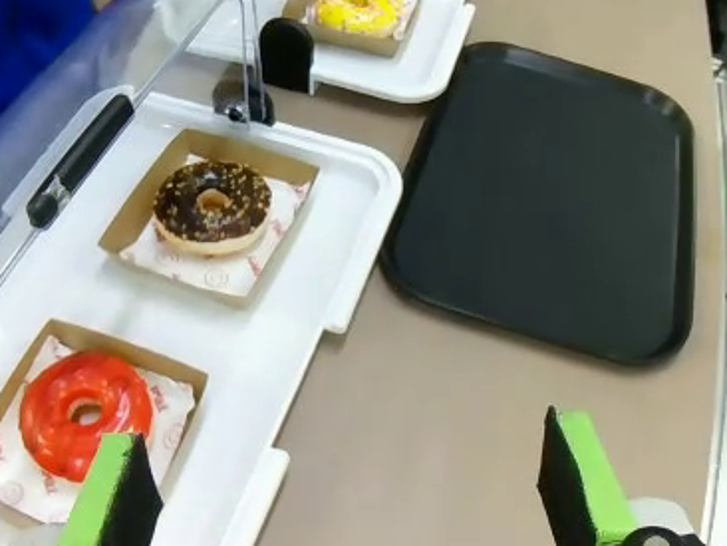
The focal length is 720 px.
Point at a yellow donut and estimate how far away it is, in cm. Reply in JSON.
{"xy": [354, 6], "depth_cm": 73.6}
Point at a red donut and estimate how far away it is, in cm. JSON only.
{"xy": [84, 409], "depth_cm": 45.8}
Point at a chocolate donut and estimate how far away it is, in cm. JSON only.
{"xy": [211, 207], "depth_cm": 57.0}
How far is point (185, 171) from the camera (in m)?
0.583
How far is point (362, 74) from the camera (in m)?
0.691
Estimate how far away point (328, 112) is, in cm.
67.9
